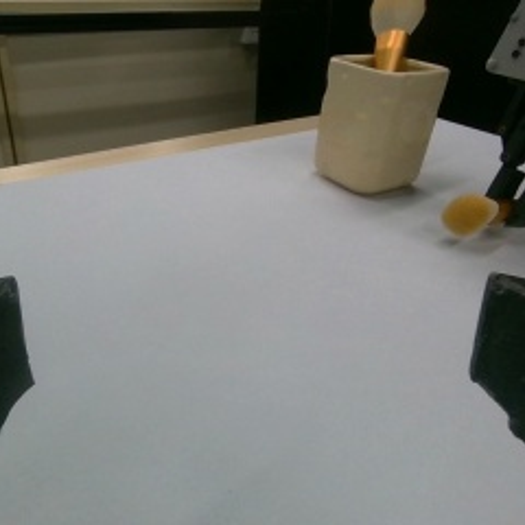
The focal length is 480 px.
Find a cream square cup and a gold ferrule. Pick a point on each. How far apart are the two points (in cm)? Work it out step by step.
Cream square cup: pixel (379, 106), depth: about 38.7 cm
Gold ferrule: pixel (392, 38), depth: about 39.9 cm
Difference in the image plane: about 6.4 cm
Depth difference = 39.9 - 38.7 = 1.2 cm
Straight-line distance = sqrt(difference in the image plane^2 + depth difference^2) = sqrt(6.4^2 + 1.2^2) = 6.5 cm
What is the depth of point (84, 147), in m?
1.611
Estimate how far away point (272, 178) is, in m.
0.462
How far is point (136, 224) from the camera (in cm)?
37.0
